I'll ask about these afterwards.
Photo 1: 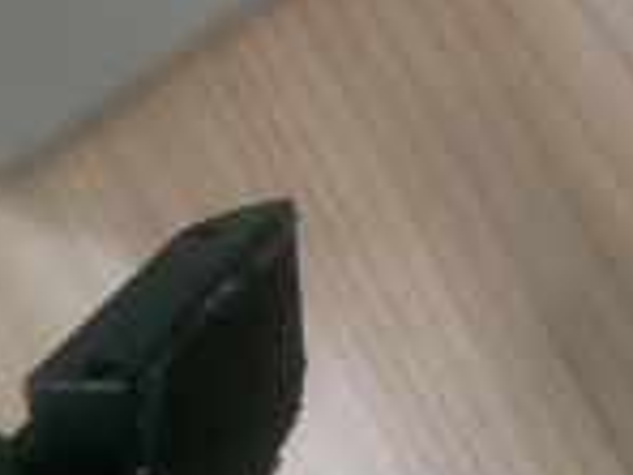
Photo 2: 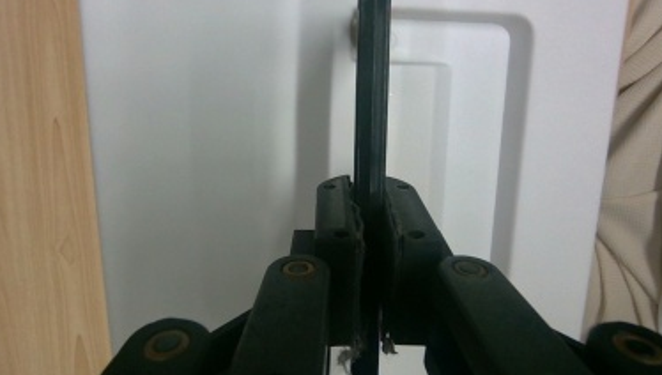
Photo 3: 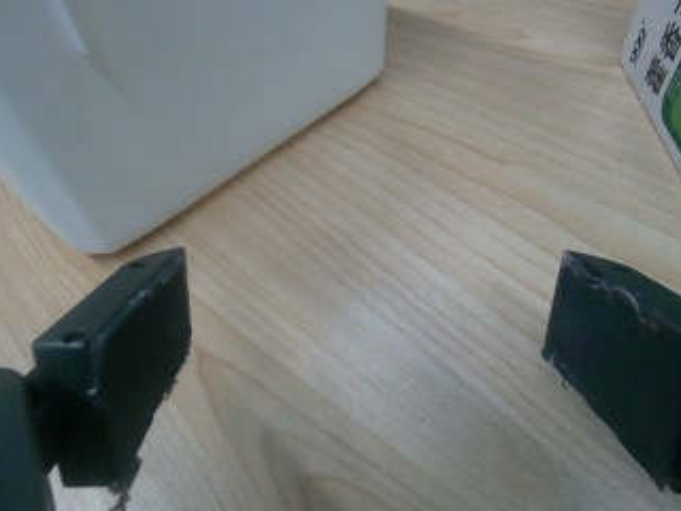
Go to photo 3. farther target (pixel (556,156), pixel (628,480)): pixel (556,156)
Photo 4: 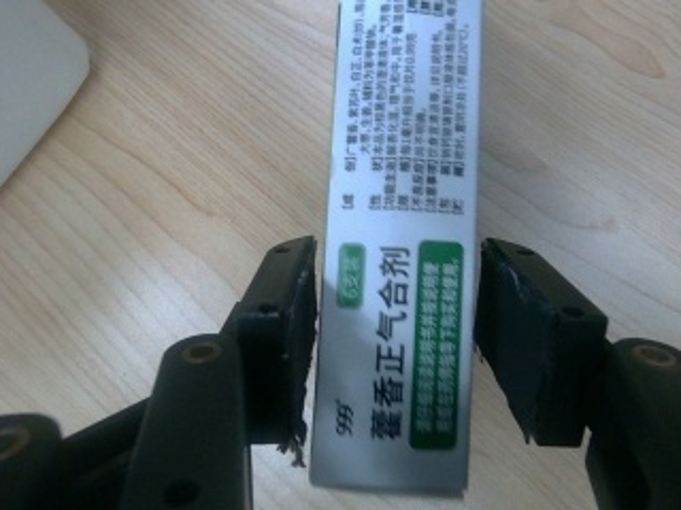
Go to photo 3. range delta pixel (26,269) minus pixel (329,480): 4.8 cm
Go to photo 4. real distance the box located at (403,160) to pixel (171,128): 13.6 cm
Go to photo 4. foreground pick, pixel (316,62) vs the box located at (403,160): the box located at (403,160)
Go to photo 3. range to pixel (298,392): 12.4 cm
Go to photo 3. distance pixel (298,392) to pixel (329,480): 2.3 cm
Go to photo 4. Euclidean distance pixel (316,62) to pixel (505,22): 7.7 cm
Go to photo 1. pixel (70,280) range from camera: 21.3 cm
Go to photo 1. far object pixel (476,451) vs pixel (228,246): pixel (476,451)
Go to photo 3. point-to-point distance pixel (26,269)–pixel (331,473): 12.7 cm
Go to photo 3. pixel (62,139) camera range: 12.0 cm
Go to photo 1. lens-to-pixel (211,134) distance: 20.9 cm
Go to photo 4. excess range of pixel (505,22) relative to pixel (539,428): 10.4 cm
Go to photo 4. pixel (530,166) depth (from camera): 17.5 cm
